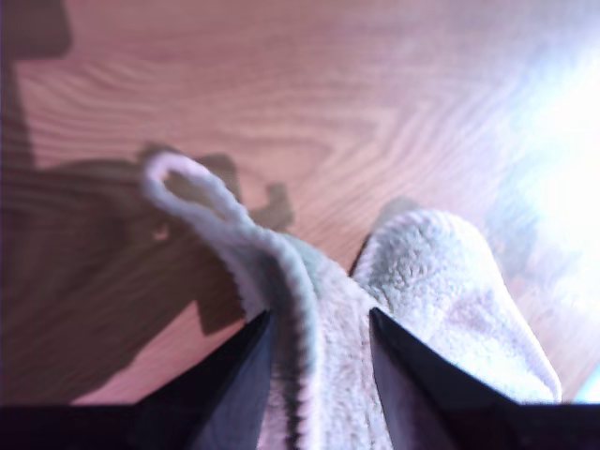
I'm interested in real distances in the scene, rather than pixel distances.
Pixel (88, 262) and pixel (252, 270) are 2.2 inches apart.
Looking at pixel (379, 162) and pixel (3, 315), the camera sits closer to pixel (3, 315).
Pixel (252, 270) appears at a camera distance of 6.4 inches.
In this image, the depth of pixel (354, 200) is roughly 8.6 inches.
Between pixel (471, 223) and pixel (10, 205), the one more in the foreground is pixel (10, 205).
Measured from the camera, pixel (88, 262) is 5.6 inches away.
The estimated distance from pixel (379, 162) to pixel (471, 223) is 3.7 inches.
